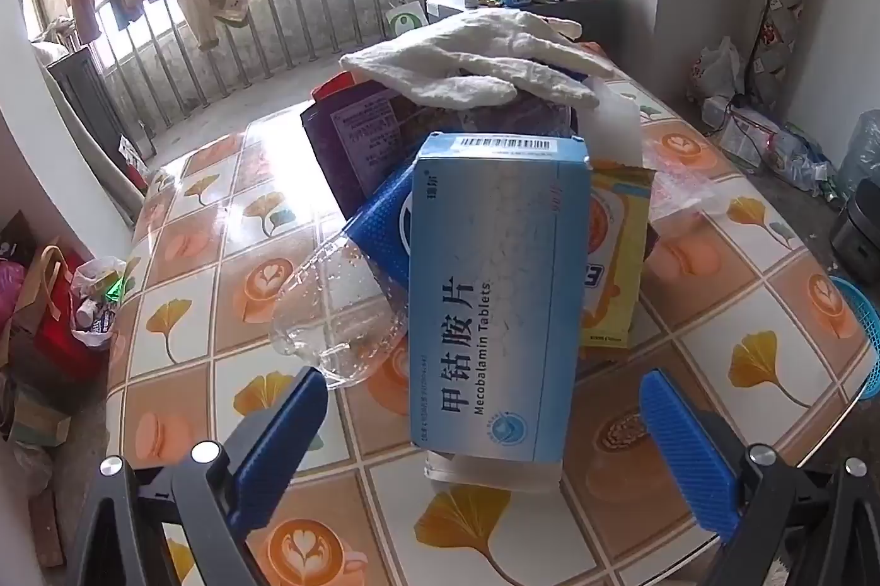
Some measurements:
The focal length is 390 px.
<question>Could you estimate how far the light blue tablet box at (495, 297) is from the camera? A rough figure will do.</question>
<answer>Around 16 cm</answer>
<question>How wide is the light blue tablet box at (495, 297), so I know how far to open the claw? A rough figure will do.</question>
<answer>Around 7 cm</answer>
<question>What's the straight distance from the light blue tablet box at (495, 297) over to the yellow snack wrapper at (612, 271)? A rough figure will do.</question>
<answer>Around 8 cm</answer>
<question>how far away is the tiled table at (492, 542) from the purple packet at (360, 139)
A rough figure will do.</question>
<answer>Around 23 cm</answer>
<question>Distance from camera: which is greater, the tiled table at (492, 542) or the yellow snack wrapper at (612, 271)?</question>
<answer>The yellow snack wrapper</answer>
